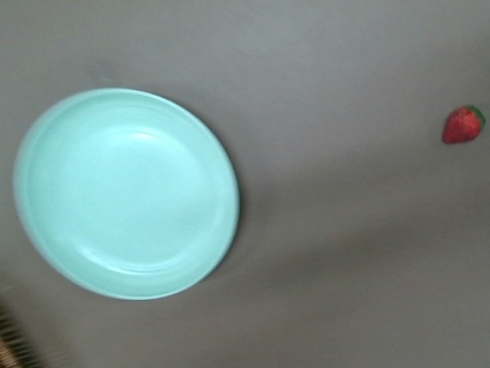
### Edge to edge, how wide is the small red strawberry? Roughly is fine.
3 cm

